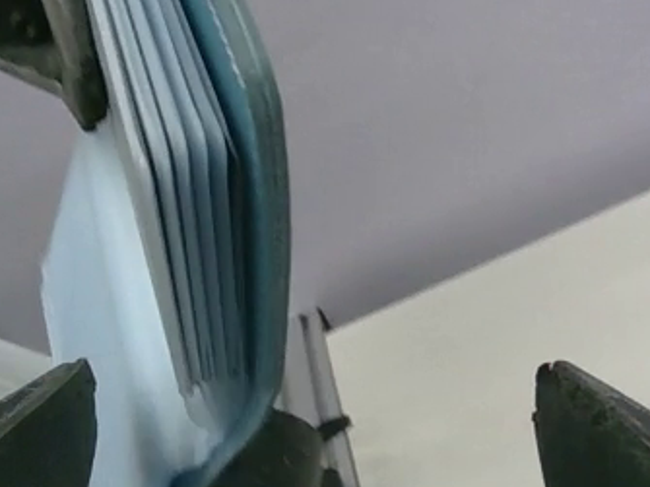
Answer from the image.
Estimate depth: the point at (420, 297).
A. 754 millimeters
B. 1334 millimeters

A

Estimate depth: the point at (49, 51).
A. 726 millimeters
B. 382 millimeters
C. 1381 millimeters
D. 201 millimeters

D

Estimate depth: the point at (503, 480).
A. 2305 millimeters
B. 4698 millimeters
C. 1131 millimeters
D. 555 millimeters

D

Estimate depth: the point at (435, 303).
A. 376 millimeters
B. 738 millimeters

B

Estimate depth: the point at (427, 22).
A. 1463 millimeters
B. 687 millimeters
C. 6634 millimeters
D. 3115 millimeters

B

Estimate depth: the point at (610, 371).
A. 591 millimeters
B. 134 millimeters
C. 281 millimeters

A

